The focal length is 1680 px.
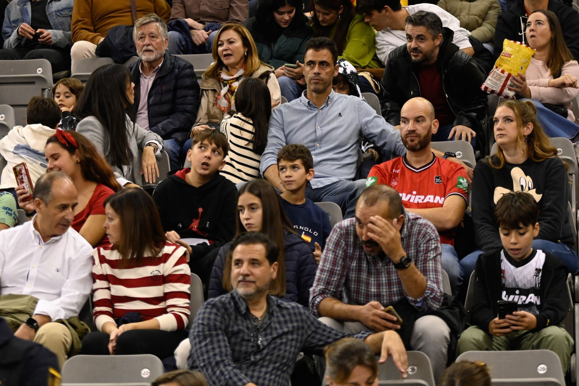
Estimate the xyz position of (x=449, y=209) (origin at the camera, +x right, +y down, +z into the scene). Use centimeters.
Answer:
(83, 9, 870)

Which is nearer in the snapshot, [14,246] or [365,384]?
[365,384]

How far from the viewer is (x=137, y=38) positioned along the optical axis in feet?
37.6

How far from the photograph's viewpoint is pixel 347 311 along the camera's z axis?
6.93 meters

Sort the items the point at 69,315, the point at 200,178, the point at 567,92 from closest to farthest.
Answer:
the point at 69,315, the point at 200,178, the point at 567,92

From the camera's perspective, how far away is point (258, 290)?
259 inches

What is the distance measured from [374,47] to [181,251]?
16.8 ft

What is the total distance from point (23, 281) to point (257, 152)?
291 centimetres

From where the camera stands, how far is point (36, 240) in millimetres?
7687

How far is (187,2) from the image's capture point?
1351 centimetres

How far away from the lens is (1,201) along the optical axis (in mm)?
8984

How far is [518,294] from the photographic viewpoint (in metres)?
7.48

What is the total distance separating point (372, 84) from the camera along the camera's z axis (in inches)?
469

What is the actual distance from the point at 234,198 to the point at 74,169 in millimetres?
864

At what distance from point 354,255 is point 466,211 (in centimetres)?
228

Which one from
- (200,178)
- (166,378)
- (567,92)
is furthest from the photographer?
(567,92)

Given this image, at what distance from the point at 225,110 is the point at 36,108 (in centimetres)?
149

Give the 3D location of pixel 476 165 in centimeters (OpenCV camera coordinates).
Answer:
(103, -15, 923)

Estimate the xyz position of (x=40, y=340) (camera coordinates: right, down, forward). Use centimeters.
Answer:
(-104, 62, 699)

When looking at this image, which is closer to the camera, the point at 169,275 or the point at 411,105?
the point at 169,275

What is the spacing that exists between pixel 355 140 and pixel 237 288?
3.86 meters

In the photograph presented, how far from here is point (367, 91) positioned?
1191 cm

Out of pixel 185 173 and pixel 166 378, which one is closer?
pixel 166 378
